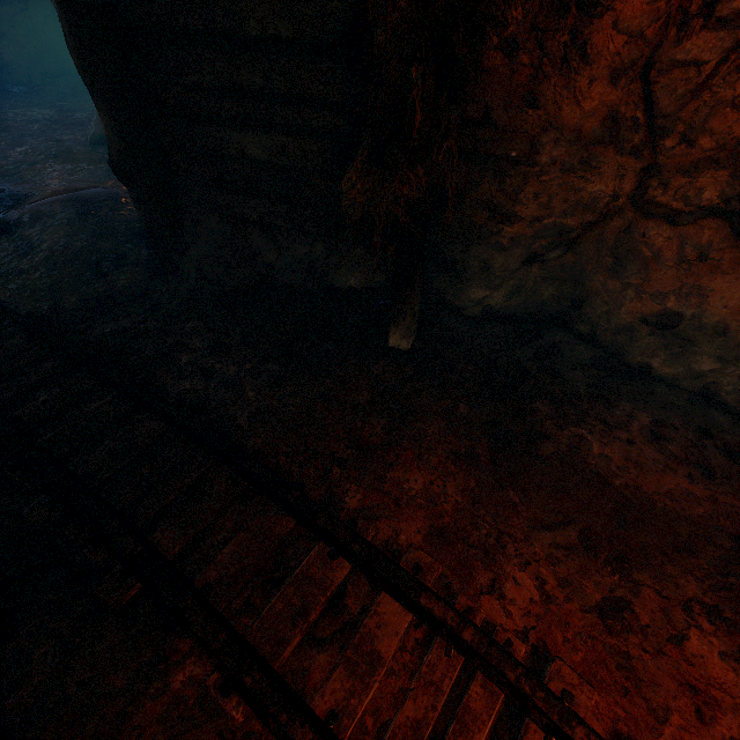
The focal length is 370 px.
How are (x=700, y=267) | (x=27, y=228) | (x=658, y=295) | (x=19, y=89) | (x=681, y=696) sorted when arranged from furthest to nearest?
(x=19, y=89) → (x=27, y=228) → (x=658, y=295) → (x=700, y=267) → (x=681, y=696)

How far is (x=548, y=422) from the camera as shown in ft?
10.0

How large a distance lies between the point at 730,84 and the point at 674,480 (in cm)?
255

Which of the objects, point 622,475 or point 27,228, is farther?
point 27,228

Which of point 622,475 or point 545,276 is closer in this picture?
point 622,475

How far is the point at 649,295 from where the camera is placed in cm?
313

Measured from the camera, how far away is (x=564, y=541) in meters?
2.36

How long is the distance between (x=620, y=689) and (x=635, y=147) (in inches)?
129

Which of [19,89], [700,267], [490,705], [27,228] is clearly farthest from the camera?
[19,89]

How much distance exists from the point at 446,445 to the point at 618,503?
48.1 inches

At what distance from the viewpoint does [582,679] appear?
1.72m

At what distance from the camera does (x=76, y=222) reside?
4.88m

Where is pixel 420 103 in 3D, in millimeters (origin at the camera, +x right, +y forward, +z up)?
(296, 2180, 1570)

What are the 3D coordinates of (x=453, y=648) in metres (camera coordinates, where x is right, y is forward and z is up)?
(0.40, 1.78, -1.34)

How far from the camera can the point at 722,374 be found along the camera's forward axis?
3.08 metres

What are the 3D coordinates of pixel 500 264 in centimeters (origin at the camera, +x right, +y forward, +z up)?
(124, 353, 101)

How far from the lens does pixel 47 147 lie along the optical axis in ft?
24.3

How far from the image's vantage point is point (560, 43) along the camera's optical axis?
7.30 feet

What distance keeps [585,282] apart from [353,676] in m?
3.45

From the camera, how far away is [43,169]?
22.2ft

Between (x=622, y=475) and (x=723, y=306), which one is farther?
(x=723, y=306)

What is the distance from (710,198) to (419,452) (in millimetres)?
2727

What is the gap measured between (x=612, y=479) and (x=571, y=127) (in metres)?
2.47
